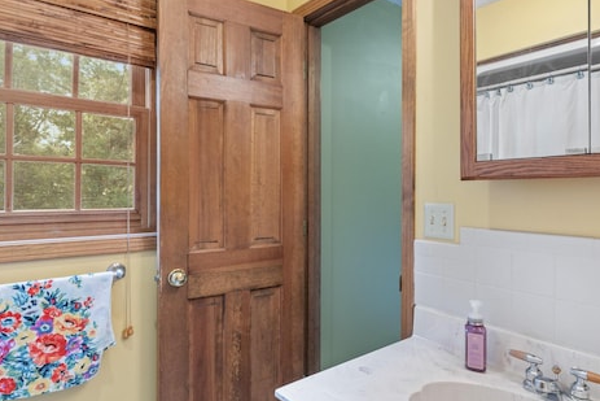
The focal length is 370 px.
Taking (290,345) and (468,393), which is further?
(290,345)

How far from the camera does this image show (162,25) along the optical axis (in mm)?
1428

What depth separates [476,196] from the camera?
1.04m

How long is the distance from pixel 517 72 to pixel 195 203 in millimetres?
1213

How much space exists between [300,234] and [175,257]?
55 centimetres

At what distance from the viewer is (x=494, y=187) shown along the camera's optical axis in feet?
3.27

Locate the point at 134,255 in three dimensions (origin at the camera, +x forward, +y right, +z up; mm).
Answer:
(1541, -633, -210)

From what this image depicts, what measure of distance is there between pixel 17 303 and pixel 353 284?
148 centimetres

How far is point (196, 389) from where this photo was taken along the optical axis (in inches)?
60.9

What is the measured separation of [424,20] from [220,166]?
37.4 inches

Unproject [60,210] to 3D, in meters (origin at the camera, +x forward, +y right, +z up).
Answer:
(1.45, -0.85, -0.03)

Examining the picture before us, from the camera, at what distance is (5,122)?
1.36m

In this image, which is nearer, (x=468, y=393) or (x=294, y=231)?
(x=468, y=393)

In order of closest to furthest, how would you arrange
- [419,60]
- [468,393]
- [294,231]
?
[468,393], [419,60], [294,231]

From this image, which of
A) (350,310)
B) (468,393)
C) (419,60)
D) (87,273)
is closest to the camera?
(468,393)

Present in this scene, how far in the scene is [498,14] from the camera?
3.07 ft

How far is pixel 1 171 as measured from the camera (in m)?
1.36

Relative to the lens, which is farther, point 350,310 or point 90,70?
point 350,310

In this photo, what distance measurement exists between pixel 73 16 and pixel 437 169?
4.49ft

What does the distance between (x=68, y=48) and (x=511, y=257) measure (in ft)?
5.29

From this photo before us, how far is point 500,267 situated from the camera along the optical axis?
969mm

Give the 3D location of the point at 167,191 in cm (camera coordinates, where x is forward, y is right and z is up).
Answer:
(145, -48, 4)

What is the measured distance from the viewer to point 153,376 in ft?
5.17
